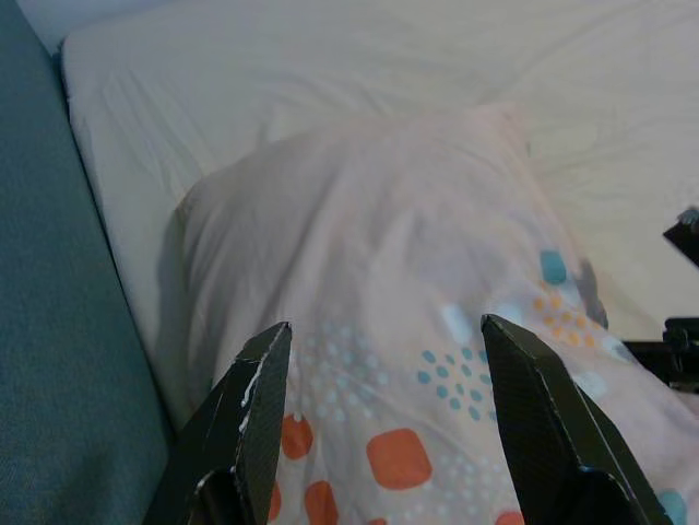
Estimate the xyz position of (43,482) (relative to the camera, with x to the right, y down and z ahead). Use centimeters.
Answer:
(-12.3, 8.9, 17.6)

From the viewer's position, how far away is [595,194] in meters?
0.498

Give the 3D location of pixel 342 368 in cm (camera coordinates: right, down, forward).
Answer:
(-0.5, 6.2, 25.6)

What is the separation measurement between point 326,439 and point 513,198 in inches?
8.83

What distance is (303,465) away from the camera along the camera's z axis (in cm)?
23.7

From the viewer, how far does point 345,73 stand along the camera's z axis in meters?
0.600

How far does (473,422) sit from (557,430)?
6.89 inches

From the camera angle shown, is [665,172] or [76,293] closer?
[76,293]

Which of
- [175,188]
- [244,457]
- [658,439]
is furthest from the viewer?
[175,188]

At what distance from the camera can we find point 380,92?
0.584 metres

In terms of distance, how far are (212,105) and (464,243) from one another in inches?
15.75

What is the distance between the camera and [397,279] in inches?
11.25

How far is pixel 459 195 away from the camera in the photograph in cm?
33.1

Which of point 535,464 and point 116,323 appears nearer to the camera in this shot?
point 535,464

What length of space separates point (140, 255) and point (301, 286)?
0.229 meters

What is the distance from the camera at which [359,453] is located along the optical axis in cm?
23.0

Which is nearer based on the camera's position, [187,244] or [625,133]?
[187,244]

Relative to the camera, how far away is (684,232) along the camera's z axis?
0.988 feet

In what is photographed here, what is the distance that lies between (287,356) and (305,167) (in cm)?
25.8

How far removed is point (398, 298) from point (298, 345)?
0.068 m

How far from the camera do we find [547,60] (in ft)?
2.070

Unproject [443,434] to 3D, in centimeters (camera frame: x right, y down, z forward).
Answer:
(4.9, 9.2, 23.3)

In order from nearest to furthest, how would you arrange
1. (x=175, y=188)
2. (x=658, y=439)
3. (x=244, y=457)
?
(x=244, y=457)
(x=658, y=439)
(x=175, y=188)
